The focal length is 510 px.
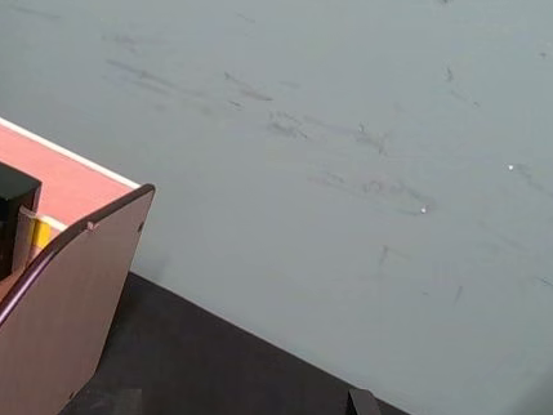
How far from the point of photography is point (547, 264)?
38.1cm

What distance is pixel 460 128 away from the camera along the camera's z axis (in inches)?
14.47

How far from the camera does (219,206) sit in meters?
0.419

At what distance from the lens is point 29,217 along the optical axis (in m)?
0.202

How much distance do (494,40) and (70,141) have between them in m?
0.331

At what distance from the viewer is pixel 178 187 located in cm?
42.2

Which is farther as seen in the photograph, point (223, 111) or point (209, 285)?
point (209, 285)

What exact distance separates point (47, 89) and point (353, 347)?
1.117 feet

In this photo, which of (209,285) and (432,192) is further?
(209,285)

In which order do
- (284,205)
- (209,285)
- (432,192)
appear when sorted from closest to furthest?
(432,192), (284,205), (209,285)

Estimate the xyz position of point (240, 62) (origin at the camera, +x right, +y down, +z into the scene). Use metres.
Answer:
(-0.028, -0.107, 0.384)

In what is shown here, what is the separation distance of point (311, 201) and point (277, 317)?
10.8 centimetres

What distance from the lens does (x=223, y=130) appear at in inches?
15.78

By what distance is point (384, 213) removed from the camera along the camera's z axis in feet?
1.291

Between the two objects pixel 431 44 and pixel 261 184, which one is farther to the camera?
pixel 261 184

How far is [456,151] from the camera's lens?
0.372 meters

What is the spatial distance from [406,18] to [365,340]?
0.807 ft

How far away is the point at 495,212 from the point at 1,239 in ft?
1.062

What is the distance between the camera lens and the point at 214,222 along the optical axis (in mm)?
424

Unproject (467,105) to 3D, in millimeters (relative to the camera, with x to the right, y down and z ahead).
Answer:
(127, -68, 363)

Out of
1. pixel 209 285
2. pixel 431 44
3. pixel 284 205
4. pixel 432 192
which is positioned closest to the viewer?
pixel 431 44

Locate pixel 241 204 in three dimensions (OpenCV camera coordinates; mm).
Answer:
(-29, -2, 414)

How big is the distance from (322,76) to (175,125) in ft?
0.396
